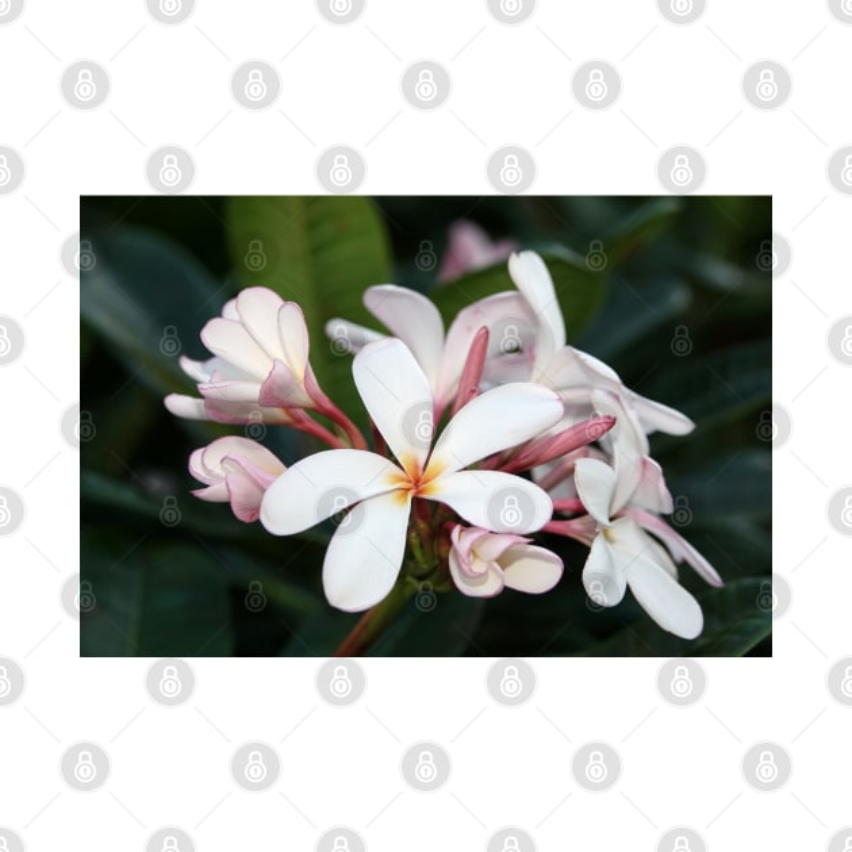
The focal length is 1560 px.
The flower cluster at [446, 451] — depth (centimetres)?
Its depth is about 39.1 cm.
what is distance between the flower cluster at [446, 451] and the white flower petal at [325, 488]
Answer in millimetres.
I get 34 mm.
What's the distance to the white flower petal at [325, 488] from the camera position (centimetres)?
Looks like 37.7 cm.
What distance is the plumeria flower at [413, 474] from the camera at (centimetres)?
39.0 cm.
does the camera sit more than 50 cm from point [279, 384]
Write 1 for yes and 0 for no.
0
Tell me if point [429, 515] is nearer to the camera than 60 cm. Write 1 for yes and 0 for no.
1
